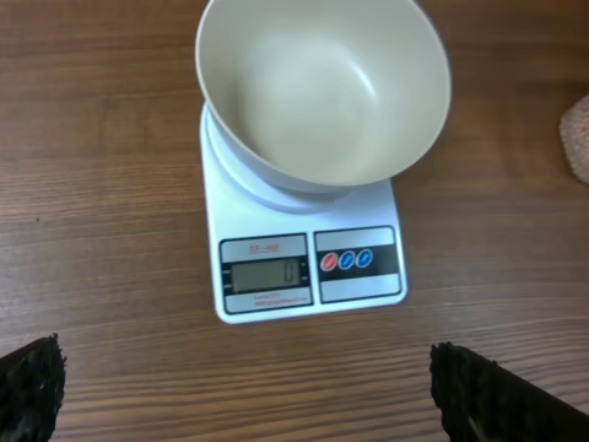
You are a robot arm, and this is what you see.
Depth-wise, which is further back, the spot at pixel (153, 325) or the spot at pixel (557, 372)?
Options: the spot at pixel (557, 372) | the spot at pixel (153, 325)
the spot at pixel (557, 372)

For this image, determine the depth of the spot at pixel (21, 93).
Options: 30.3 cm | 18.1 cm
30.3 cm

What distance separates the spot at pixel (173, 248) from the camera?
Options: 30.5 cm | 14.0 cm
30.5 cm

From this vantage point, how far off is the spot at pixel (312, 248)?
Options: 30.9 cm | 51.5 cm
30.9 cm

